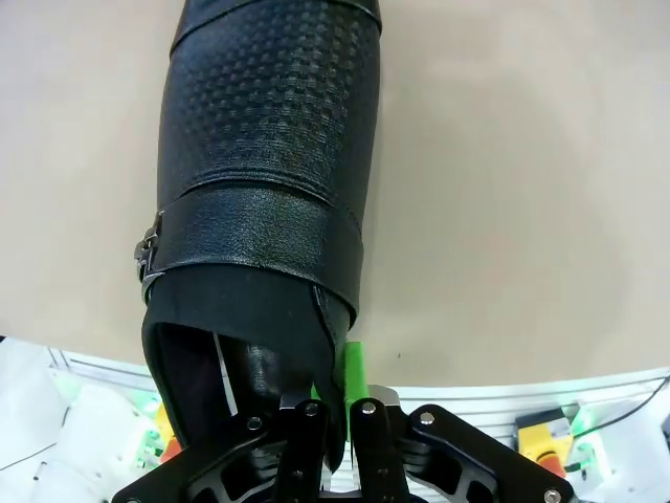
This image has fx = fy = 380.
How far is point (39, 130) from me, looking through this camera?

around 17.2 cm

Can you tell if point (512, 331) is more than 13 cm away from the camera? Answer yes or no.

yes

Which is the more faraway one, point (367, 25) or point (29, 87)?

point (29, 87)

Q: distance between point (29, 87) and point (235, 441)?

around 22.9 cm

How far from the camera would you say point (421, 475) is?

around 10.3 cm

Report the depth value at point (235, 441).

around 9.6 cm

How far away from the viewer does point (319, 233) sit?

around 11.6 cm

